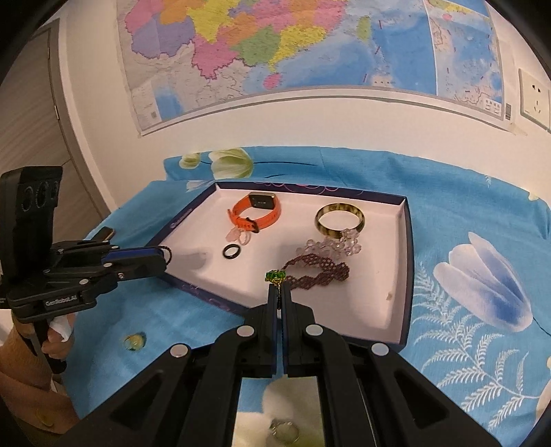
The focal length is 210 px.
Q: Give me the range from the camera to pixel (361, 244).
(A) 22 cm
(B) 47 cm
A: A
Q: Give me the range from the camera to pixel (300, 75).
(A) 13 cm
(B) 27 cm
A: B
Q: Give me the range from the camera to pixel (323, 199).
(A) 18 cm
(B) 28 cm
A: B
Q: Give me the range from the camera to pixel (431, 332).
(A) 2 cm
(B) 7 cm
(C) 4 cm
(D) 13 cm
A: D
